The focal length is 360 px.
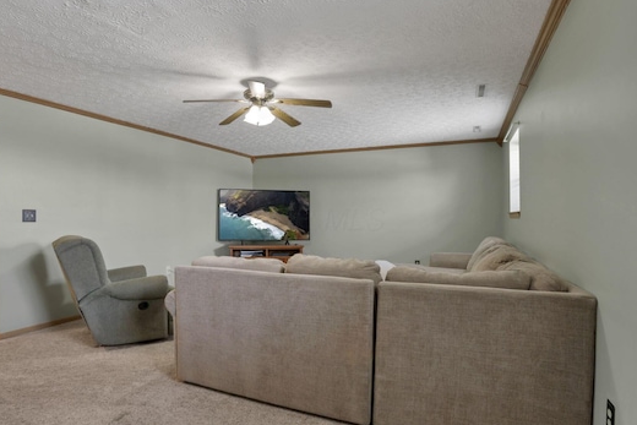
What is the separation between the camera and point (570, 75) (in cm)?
188

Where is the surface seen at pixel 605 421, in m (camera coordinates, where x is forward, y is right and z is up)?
(1.40, 1.10, -0.81)

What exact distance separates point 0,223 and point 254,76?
8.62ft

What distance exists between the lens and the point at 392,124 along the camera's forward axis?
14.5 feet

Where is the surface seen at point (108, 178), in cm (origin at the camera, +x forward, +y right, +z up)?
(408, -244, 39)

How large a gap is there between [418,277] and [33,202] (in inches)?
142

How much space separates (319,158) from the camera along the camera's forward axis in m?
6.24

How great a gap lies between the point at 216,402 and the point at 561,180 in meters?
2.33

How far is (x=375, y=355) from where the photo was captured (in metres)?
1.84

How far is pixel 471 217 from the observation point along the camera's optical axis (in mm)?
5396

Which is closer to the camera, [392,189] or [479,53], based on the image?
[479,53]

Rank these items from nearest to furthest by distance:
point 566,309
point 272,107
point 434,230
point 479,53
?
1. point 566,309
2. point 479,53
3. point 272,107
4. point 434,230

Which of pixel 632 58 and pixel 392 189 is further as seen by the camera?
pixel 392 189

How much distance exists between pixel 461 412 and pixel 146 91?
337cm

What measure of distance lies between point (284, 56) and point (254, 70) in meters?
0.34

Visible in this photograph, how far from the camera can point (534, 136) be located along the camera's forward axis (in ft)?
9.01

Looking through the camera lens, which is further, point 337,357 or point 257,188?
point 257,188

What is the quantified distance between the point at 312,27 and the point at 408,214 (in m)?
3.96

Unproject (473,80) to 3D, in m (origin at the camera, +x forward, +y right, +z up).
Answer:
(3.07, 1.29, 1.11)

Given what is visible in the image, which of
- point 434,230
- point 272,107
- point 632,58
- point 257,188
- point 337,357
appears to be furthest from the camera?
point 257,188

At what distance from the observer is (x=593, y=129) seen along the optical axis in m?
1.54

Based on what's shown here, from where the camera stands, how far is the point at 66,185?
3658 millimetres

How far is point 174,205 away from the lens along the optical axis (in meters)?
5.01
